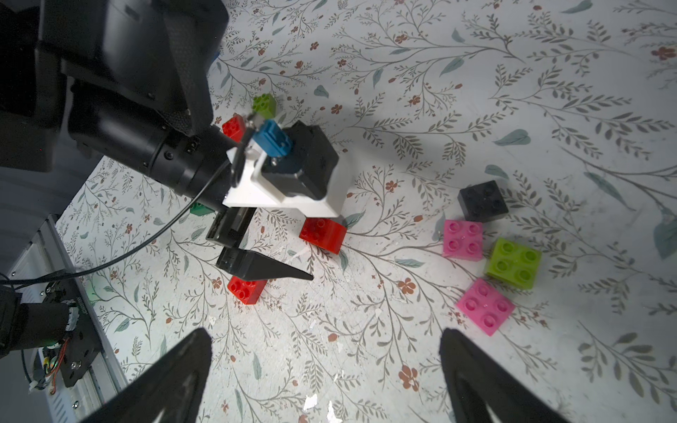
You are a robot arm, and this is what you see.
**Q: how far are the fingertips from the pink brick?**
170 mm

